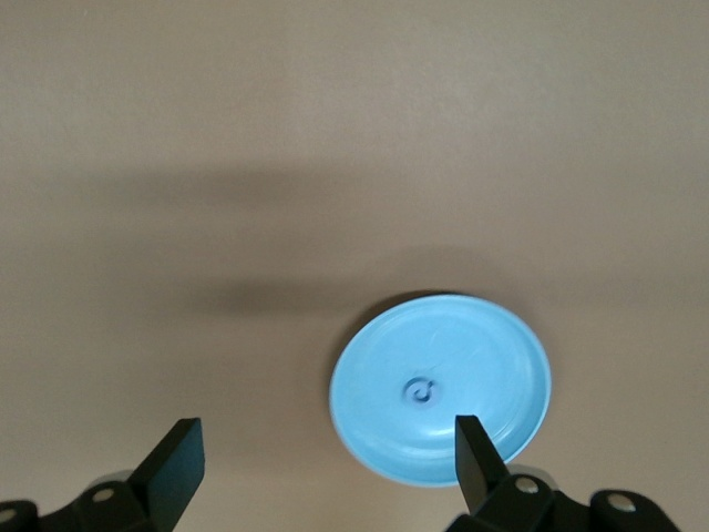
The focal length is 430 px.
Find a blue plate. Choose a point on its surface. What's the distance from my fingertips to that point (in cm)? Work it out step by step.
Where the fingertips would meet: pixel (328, 423), depth ≈ 16.4 cm
Blue plate: pixel (441, 357), depth ≈ 39.5 cm
Ahead = object depth − fingertip depth = 39.5 − 16.4 = 23.1 cm
Right of the fingertips ≈ 8.9 cm
Down from the fingertips ≈ 2.3 cm
Distance = √(ahead² + right² + down²) = √(23.1² + 8.9² + 2.3²) = 24.9 cm
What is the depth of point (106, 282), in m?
0.38
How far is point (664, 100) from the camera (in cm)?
33.6
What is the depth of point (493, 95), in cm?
33.5
